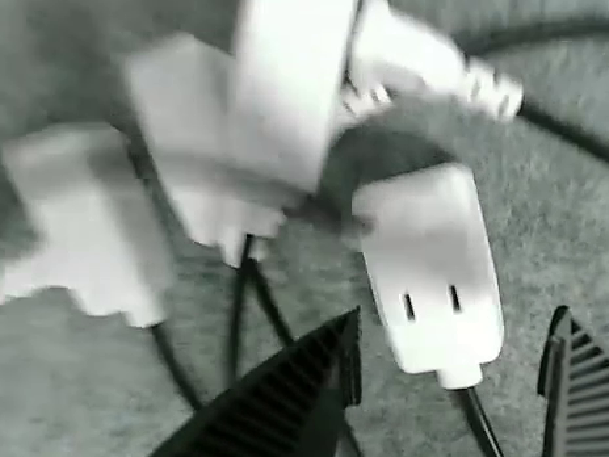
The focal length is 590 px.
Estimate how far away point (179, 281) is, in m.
0.181
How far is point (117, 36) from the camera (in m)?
0.168
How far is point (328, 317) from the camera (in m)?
0.173
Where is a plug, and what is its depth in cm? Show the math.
Pixel: (425, 248)
Edge pixels: (408, 174), (457, 387)
Span in pixels = sqrt((457 - 408)**2 + (387 - 174)**2) = 219 px
Physical span ~ 5.5 cm
Distance = focal length * physical span / span in pixels = 590 * 5.5 / 219 = 14.8 cm
